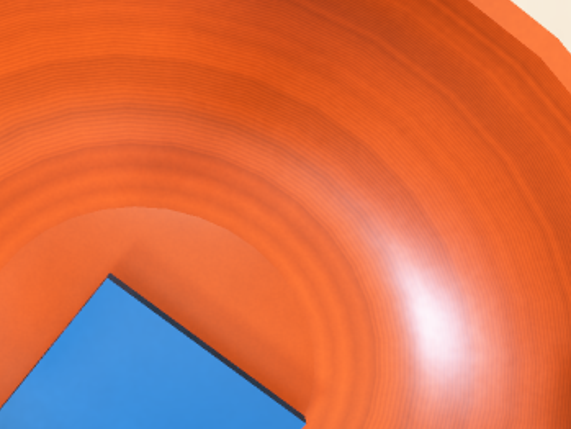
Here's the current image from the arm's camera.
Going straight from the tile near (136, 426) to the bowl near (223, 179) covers 2.4 in.
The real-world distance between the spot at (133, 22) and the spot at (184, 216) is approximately 1.7 in.
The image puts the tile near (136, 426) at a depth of 6.0 in.
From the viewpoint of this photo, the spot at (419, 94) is 4.6 in away.
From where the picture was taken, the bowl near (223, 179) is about 5.6 in away.
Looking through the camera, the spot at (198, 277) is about 5.8 in away.
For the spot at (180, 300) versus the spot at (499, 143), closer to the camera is the spot at (499, 143).
